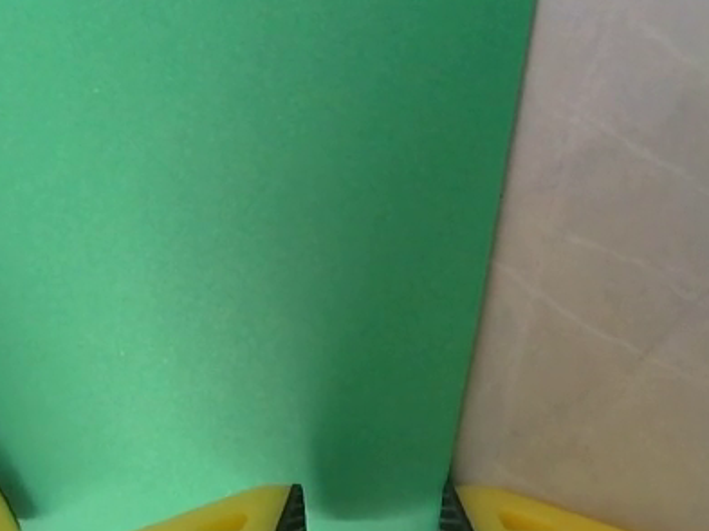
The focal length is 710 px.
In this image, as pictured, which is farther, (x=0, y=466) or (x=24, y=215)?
(x=0, y=466)

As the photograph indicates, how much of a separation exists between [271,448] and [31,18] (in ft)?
0.202

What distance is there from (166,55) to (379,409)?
48mm

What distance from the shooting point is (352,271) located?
3.15 inches

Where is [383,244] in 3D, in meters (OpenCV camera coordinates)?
(0.003, -0.002, 0.077)

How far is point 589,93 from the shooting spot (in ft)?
0.204

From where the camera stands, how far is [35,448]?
117 mm

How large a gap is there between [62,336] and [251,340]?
0.032 meters

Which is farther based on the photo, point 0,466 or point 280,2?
point 0,466

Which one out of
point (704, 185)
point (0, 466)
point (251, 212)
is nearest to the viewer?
point (704, 185)

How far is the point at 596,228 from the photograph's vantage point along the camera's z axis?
0.067 metres

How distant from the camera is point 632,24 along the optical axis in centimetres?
5.8

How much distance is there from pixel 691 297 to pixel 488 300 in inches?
0.83

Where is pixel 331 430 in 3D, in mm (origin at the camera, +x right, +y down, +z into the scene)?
(-3, 21, 92)

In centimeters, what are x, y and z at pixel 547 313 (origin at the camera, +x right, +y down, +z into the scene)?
(2.0, 0.5, 7.4)

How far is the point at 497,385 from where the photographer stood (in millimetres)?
81

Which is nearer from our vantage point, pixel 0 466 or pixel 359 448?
pixel 359 448

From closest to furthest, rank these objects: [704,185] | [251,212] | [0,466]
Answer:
1. [704,185]
2. [251,212]
3. [0,466]

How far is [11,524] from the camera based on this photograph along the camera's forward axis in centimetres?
12.2

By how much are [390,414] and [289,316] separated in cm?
1.7

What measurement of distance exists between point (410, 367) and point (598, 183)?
0.031 m

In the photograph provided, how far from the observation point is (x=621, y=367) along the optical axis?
0.071 metres

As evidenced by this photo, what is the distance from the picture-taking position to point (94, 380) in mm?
104
